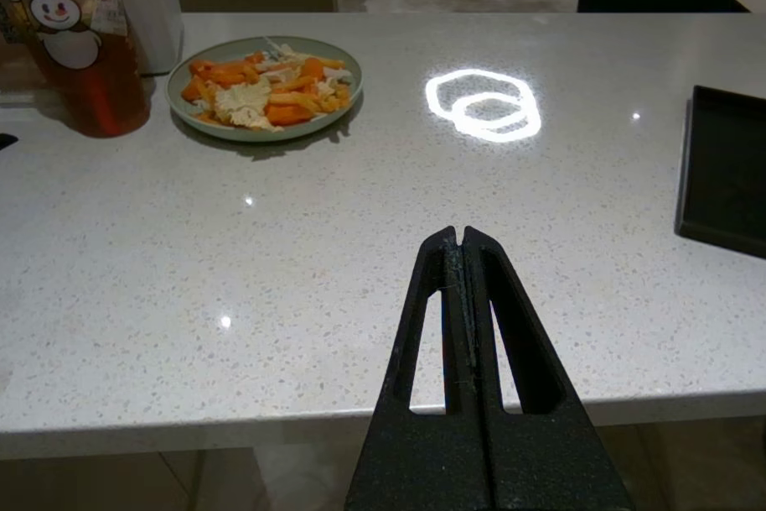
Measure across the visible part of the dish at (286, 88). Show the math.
Real size ≈ 20.2 cm
Edge pixels: (167, 88), (360, 88)
Apparent size = 360 − 167 = 193 px
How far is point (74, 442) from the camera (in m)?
0.35
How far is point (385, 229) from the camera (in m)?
0.47
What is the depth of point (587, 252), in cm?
45.3
